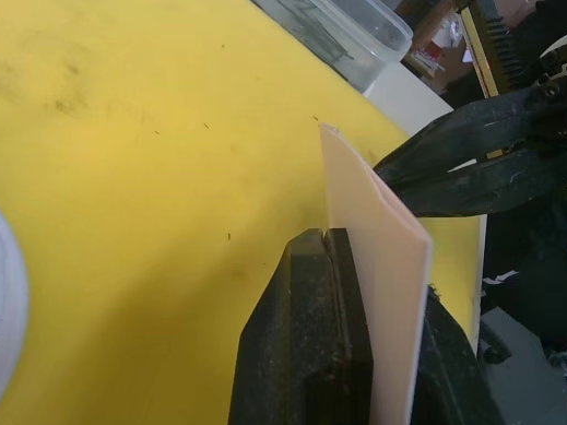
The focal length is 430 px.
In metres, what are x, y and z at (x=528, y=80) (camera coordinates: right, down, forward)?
(0.092, -0.050, 0.157)

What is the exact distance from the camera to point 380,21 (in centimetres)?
45.3

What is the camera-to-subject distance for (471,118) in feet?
0.41

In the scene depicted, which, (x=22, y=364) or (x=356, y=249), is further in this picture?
(x=22, y=364)

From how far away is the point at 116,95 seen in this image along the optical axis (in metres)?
0.22

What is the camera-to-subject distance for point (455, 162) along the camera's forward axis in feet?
0.41

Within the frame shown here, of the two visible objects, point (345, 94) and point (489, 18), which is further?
point (345, 94)

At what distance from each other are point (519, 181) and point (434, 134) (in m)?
0.03

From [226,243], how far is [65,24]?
15.2 centimetres

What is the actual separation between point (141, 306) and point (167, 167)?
75 mm

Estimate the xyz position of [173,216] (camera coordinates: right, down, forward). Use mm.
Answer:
(-49, 2, 191)

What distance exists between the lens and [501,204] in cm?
13.0

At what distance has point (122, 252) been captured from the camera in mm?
168

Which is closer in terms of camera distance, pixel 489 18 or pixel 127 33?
pixel 489 18

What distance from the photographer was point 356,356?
60mm

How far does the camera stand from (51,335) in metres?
0.14

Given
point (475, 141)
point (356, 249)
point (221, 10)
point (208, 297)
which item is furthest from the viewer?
point (221, 10)

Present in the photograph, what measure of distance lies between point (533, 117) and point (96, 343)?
0.16 metres

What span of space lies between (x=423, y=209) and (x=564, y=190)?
2.85 inches

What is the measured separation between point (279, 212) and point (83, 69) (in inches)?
4.84

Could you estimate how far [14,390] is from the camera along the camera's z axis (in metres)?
0.13

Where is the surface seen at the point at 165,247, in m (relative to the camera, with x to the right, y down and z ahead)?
(-0.049, 0.014, 0.180)

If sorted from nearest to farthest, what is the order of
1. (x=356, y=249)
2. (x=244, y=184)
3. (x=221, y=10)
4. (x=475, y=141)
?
(x=356, y=249), (x=475, y=141), (x=244, y=184), (x=221, y=10)
